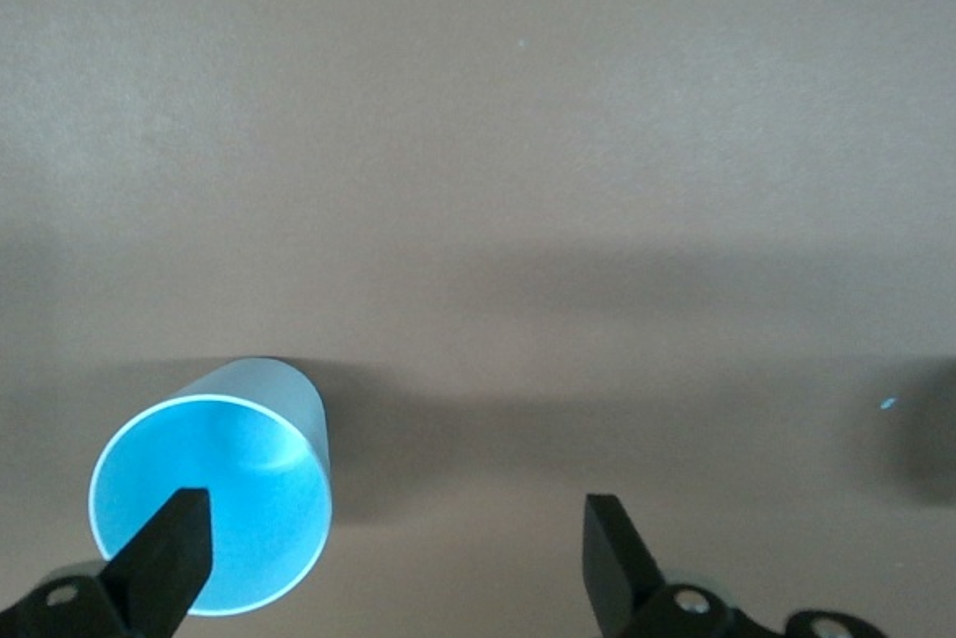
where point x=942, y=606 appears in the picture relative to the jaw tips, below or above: below
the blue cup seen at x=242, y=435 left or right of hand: left
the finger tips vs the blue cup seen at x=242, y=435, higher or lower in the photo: lower
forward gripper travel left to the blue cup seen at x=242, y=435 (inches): 4.4
